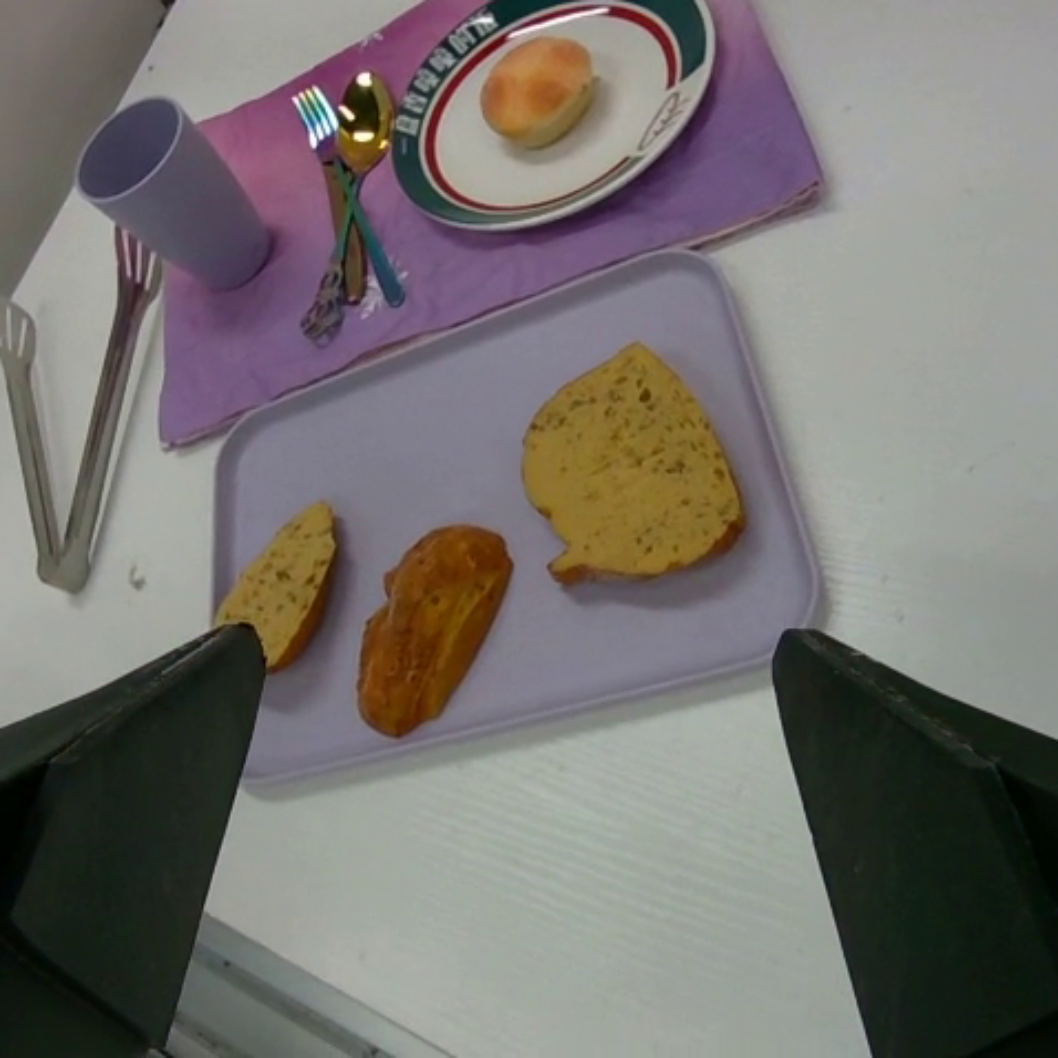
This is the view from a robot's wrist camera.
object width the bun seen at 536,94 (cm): 7
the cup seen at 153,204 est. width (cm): 7
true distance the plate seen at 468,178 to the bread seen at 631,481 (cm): 24
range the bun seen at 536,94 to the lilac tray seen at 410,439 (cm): 20
